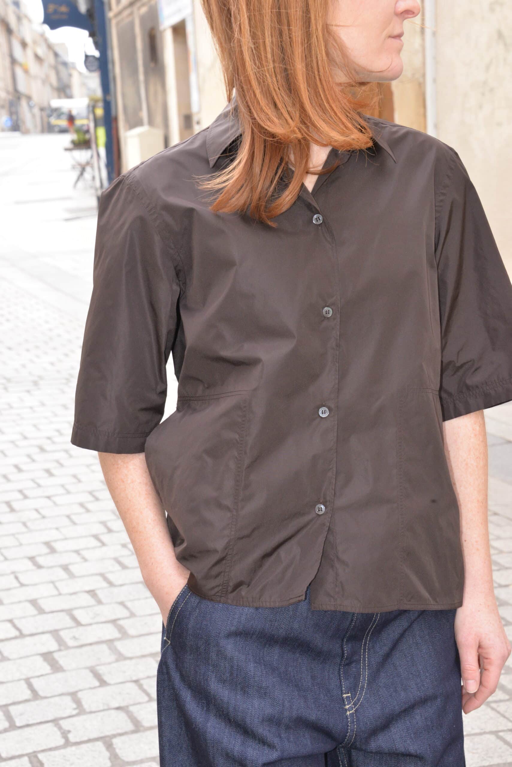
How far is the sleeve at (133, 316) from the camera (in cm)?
188.0
